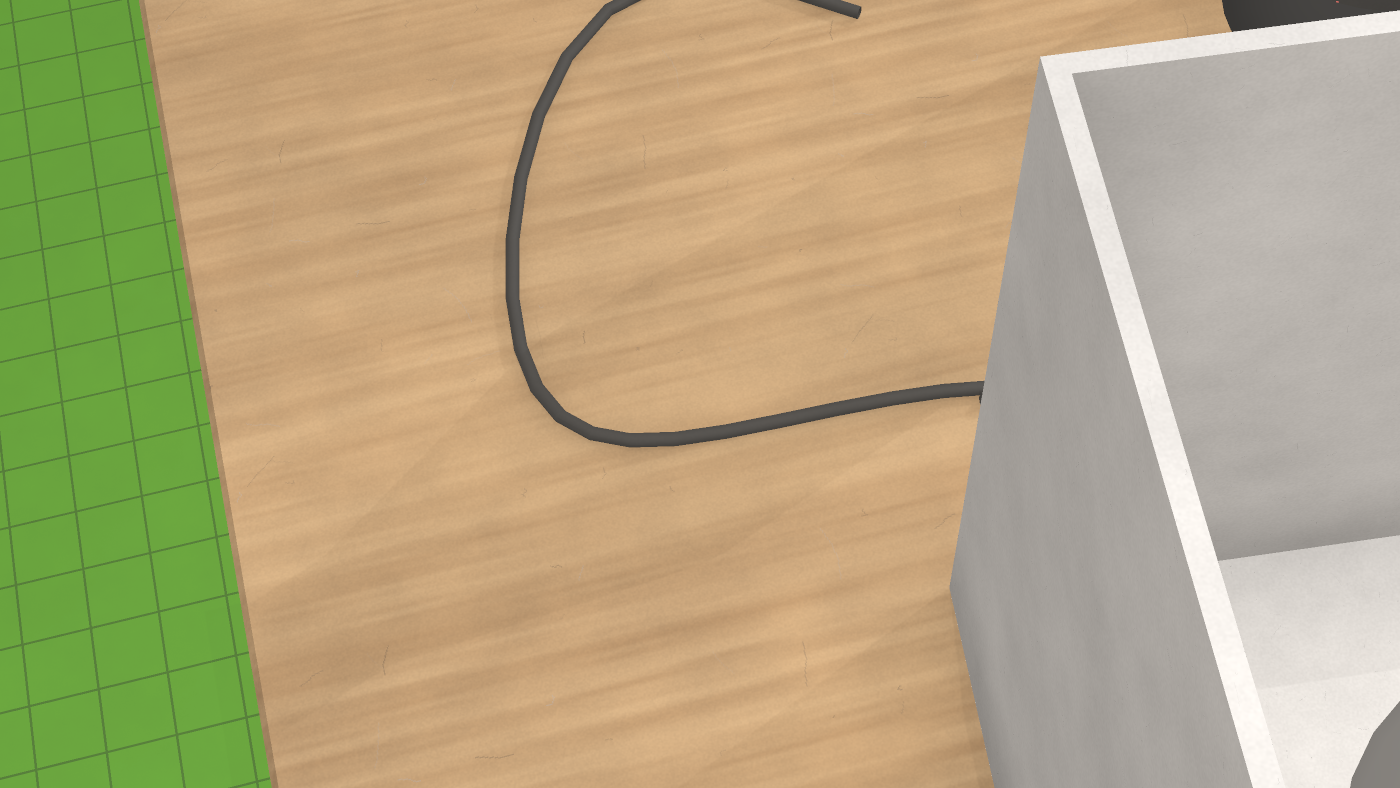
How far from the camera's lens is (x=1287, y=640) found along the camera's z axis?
1.861 ft

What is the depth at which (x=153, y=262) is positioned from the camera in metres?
1.469

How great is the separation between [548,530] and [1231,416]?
0.189 metres

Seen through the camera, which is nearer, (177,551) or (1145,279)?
(1145,279)

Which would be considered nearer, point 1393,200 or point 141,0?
point 1393,200

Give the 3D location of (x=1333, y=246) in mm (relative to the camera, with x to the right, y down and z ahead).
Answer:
(133, -31, 453)

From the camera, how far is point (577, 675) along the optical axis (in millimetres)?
570

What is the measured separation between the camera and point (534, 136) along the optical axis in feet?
2.158

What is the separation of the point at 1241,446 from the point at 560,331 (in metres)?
0.202

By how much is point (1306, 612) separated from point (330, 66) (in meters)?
0.337

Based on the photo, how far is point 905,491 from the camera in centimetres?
59.6

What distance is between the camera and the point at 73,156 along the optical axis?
1.517m

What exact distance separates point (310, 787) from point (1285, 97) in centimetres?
30.2

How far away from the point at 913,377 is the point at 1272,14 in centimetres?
16.1

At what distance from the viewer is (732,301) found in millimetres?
630

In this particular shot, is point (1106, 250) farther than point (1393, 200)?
No

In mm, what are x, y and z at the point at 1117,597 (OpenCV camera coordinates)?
(75, 37, 389)

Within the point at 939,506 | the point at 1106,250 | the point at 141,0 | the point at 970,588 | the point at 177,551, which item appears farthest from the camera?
the point at 177,551

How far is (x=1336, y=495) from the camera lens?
1.823ft

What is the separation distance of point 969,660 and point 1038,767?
0.078 m

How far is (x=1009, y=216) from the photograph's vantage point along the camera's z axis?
2.109 feet

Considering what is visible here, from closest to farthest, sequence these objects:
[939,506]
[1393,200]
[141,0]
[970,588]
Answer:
1. [1393,200]
2. [970,588]
3. [939,506]
4. [141,0]

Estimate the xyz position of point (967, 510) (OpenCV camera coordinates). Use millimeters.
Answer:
(66, 29, 535)
